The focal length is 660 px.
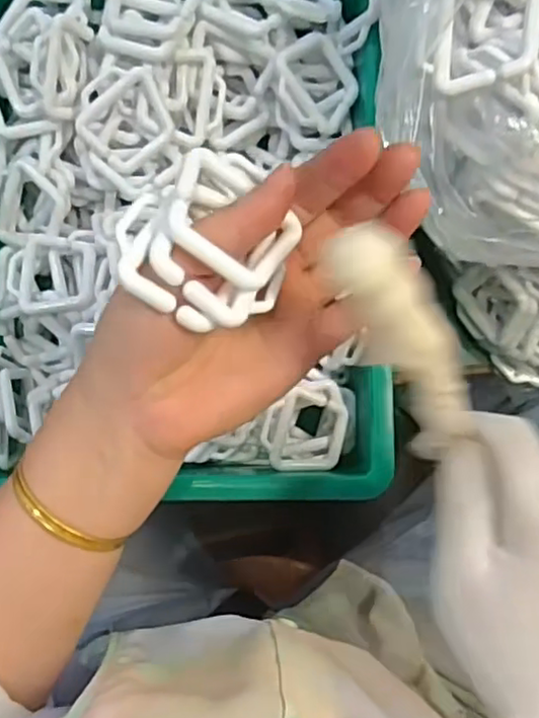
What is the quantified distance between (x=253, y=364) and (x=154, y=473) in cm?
6.4

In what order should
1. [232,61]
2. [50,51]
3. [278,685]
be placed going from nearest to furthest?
[278,685], [50,51], [232,61]

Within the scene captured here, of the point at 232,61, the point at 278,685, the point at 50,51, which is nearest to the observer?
the point at 278,685

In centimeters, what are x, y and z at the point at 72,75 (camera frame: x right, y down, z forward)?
(-12.0, -16.7, 41.4)

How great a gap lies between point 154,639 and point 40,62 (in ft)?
1.091

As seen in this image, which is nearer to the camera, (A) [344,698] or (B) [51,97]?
(A) [344,698]

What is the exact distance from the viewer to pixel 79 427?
27.3 cm

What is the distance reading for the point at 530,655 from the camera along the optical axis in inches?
10.35

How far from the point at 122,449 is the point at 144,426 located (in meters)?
0.015

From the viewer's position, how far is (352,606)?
0.518 metres

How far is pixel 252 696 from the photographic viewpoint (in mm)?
246

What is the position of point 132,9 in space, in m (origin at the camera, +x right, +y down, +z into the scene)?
(-0.085, -0.207, 0.425)

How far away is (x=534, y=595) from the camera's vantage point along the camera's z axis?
0.855 feet

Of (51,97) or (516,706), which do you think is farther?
(51,97)

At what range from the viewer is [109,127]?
427mm

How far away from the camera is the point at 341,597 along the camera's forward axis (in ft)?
1.708

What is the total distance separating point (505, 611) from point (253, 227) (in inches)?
7.00

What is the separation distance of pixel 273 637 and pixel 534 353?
270 mm

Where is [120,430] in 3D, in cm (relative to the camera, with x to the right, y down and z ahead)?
(-6.2, 3.0, 26.8)

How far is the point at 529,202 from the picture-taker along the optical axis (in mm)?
376

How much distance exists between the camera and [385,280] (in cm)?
24.3

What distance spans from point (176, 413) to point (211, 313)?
0.151 feet

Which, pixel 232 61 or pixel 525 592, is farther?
pixel 232 61
